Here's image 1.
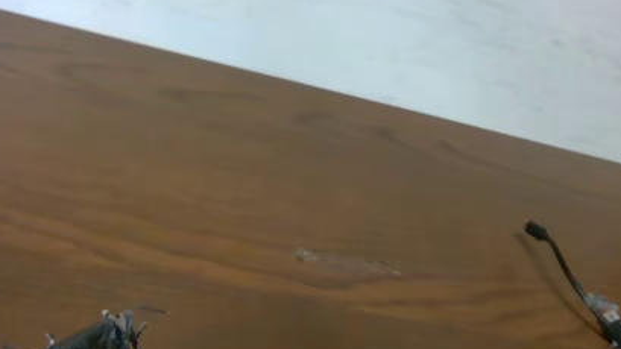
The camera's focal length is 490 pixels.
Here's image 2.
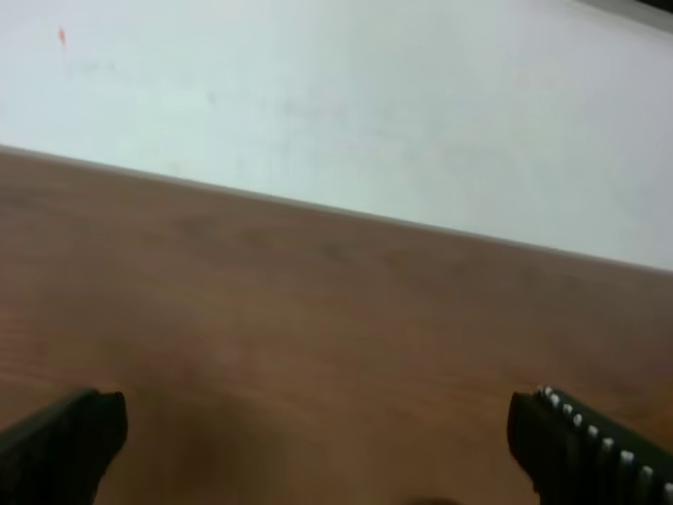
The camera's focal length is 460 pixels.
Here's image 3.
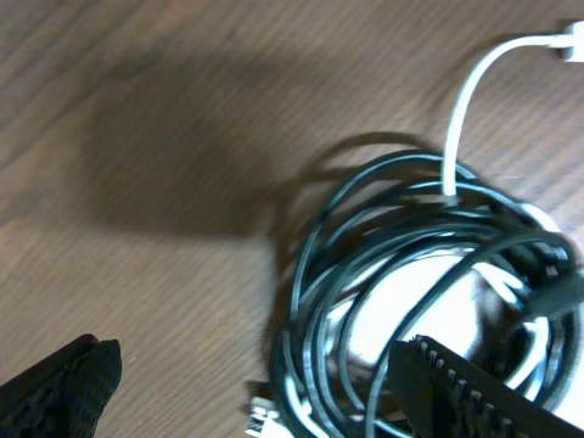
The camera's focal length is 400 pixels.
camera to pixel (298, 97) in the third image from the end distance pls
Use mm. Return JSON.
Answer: {"value_mm": 583}
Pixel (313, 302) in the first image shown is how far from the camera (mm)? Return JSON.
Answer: {"value_mm": 328}
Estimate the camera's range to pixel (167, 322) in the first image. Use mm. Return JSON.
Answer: {"value_mm": 293}
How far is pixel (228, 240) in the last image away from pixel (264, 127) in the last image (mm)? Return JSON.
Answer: {"value_mm": 52}
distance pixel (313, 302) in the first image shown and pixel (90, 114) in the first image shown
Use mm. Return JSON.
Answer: {"value_mm": 274}
